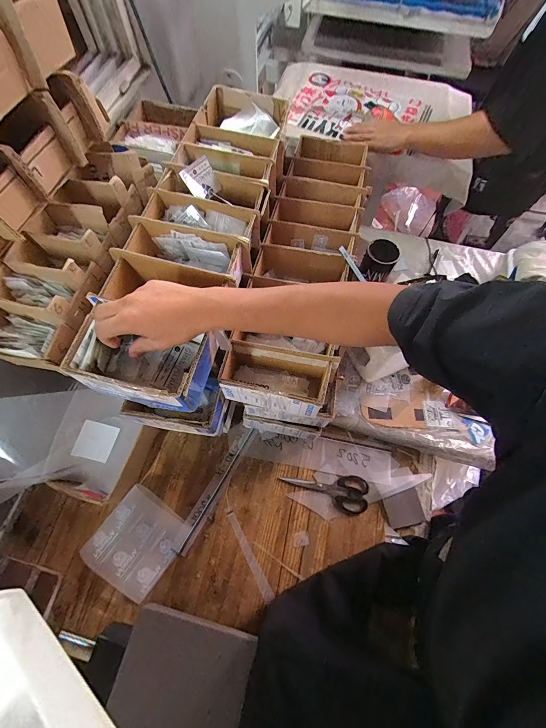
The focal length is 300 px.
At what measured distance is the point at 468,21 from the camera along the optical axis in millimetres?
961

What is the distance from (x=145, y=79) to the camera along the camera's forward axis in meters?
0.713

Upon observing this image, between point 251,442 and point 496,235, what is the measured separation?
1.012 metres

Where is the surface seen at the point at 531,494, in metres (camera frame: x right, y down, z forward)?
(0.205, 0.103, 0.237)

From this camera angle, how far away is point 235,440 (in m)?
0.656

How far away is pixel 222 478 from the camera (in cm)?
62.8

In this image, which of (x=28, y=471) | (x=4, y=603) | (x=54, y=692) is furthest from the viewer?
(x=28, y=471)

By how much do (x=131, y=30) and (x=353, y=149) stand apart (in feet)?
1.858

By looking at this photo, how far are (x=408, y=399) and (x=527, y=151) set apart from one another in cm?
69.6

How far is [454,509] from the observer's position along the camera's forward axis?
1.178 meters

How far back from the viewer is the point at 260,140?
0.537 metres

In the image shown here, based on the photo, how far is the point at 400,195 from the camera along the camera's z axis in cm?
193.4

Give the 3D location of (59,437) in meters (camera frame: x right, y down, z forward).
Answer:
(-0.404, 0.139, 0.568)

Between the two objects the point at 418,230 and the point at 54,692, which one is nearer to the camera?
the point at 54,692

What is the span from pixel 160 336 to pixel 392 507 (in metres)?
0.564

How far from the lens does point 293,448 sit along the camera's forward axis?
2.140ft

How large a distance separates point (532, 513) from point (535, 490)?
18 mm

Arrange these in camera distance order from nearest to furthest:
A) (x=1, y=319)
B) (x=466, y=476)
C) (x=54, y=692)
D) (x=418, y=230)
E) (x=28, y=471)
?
(x=54, y=692) → (x=1, y=319) → (x=28, y=471) → (x=466, y=476) → (x=418, y=230)

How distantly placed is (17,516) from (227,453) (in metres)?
0.428

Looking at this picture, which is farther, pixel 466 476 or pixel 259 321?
pixel 466 476

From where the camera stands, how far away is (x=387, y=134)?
0.806 metres

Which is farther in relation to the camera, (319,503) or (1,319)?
(319,503)

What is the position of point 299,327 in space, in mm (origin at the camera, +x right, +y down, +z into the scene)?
(31, -42, 352)
